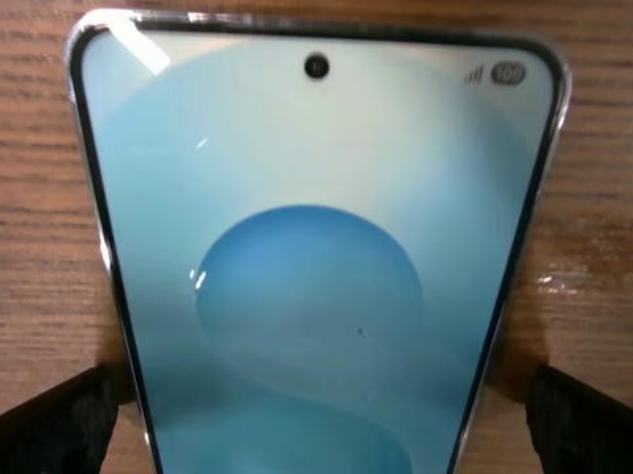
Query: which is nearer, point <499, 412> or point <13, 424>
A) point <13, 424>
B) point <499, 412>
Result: A
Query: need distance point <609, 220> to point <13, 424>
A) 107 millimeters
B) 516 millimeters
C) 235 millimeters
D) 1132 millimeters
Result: A
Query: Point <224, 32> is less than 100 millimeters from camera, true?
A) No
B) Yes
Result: B
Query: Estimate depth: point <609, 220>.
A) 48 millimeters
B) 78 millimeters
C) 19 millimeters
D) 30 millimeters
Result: B
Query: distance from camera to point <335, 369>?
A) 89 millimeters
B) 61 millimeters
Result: A
